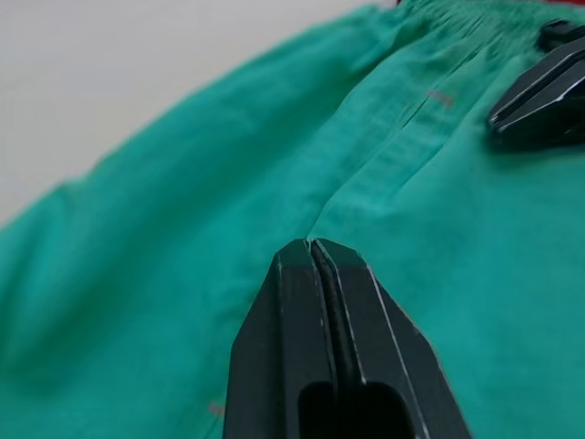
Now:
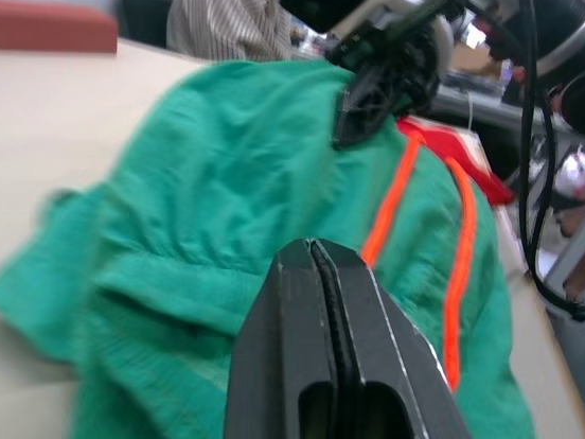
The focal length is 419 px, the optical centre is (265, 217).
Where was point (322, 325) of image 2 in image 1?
on the gripper
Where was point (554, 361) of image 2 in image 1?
out of view
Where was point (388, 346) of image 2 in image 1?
on the gripper
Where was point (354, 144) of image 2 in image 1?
moved
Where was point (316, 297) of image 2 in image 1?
on the gripper
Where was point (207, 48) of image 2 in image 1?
out of view
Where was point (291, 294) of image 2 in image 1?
on the gripper
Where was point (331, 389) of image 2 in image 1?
on the gripper
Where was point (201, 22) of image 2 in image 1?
out of view
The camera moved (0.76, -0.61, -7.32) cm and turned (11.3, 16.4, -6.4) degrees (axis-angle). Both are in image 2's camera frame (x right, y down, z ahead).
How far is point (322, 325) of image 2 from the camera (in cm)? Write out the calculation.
Same point in image 1: it moves with the camera, so can't triangulate
Depth ≈ 6.4 cm
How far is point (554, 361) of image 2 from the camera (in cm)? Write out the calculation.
Same point in image 1: out of view, so can't triangulate
Depth ≈ 24.0 cm
